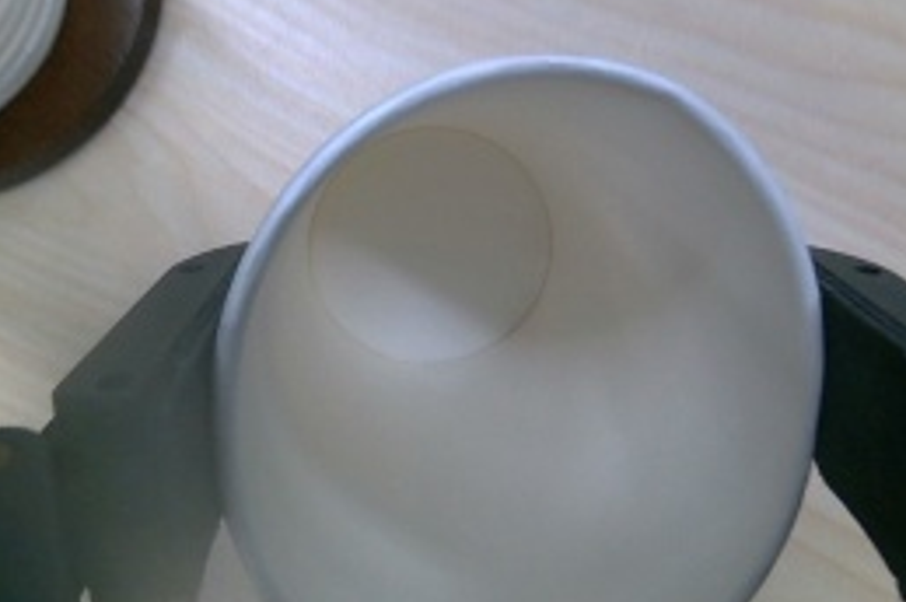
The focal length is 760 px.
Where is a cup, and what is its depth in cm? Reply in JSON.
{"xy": [519, 372], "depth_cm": 14.9}
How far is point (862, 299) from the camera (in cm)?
8.0
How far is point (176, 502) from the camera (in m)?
0.07
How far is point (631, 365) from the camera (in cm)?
11.6
